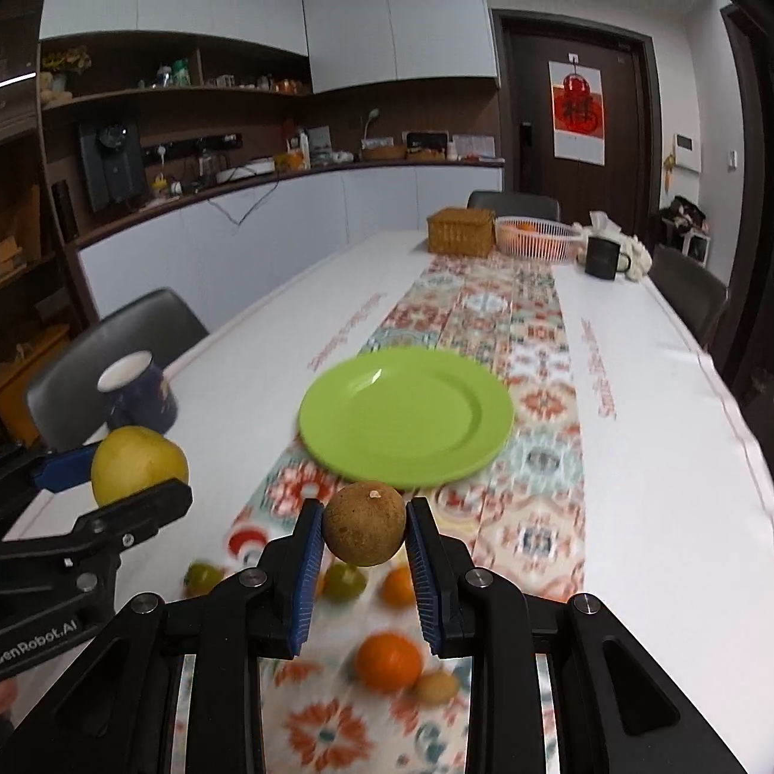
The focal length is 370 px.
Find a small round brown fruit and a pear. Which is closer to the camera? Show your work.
Small round brown fruit: pixel (364, 523), depth ≈ 10.1 cm
Pear: pixel (139, 456), depth ≈ 12.6 cm
Compare the depths: 10.1 < 12.6
Answer: small round brown fruit
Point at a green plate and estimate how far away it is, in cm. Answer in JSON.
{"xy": [407, 414], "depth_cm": 37.7}
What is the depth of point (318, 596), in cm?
23.5
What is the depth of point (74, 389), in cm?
42.7
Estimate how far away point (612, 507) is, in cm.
25.9
